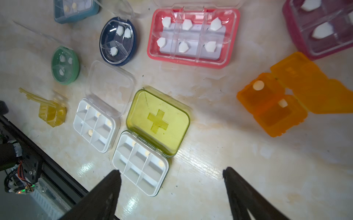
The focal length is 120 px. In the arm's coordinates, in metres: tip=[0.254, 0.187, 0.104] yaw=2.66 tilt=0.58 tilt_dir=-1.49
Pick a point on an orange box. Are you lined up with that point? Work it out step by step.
Orange box: at (271, 106)
Where the gripper would land: (195, 145)
Offset right in the image ≈ 0.088 m
Offset up in the image ≈ 0.053 m
Image right, in the arm's axes = (cos(yaw), sin(yaw)) = (cos(2.66), sin(2.66)) = (-0.886, 0.463)
Image up, in the arm's axes = (-sin(yaw), cos(yaw)) = (-0.463, -0.886)
Move = offset right · image right + offset up · image up = 0.088 · (-0.886, 0.463) + 0.053 · (-0.463, -0.886) = (-0.103, -0.006) m
Target = tip + move = (0.254, 0.187) + (-0.103, -0.006) = (0.151, 0.181) m
Distance to move = √((-0.103)² + (-0.006)²) = 0.103 m
Lined up (within 0.02 m)? 0.103 ≥ 0.02, so no
